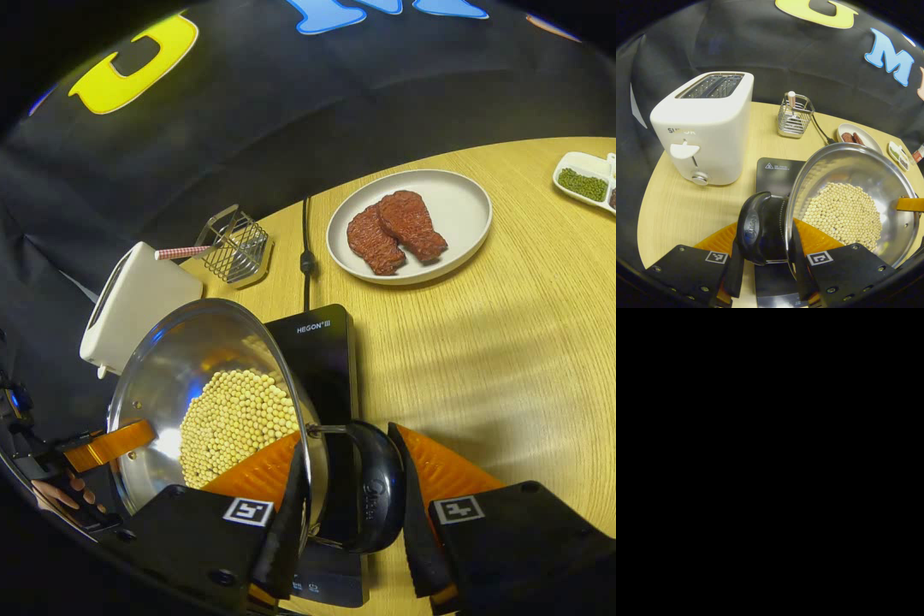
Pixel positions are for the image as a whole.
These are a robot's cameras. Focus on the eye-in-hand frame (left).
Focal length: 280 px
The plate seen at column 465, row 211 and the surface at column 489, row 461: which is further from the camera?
the plate seen at column 465, row 211
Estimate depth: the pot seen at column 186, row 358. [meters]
0.259 meters
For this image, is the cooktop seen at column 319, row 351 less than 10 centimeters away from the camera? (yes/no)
no
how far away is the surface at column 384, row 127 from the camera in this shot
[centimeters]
37.1 centimeters
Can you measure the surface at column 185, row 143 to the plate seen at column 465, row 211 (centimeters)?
53.3 centimeters
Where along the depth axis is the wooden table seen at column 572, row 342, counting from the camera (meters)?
0.152 meters
